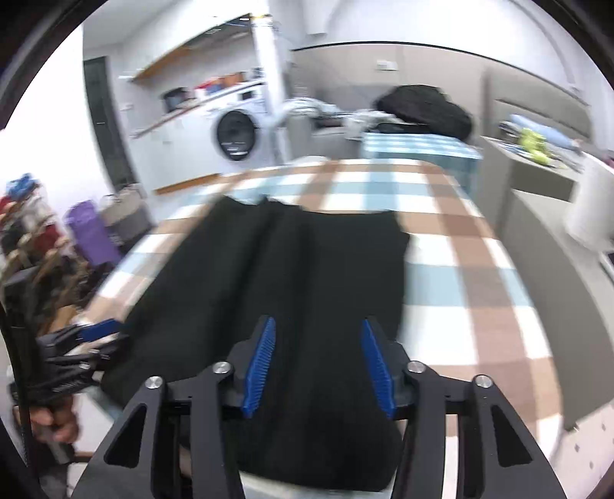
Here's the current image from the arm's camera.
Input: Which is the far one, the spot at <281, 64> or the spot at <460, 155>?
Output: the spot at <281, 64>
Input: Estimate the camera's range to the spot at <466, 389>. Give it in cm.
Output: about 6.3 centimetres
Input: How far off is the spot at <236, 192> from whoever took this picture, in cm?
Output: about 54.3 centimetres
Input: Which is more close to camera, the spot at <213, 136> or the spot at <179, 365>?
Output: the spot at <179, 365>
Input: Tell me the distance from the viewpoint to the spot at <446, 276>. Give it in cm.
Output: about 25.4 centimetres
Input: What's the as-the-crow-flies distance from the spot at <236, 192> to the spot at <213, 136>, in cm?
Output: about 243.8 centimetres
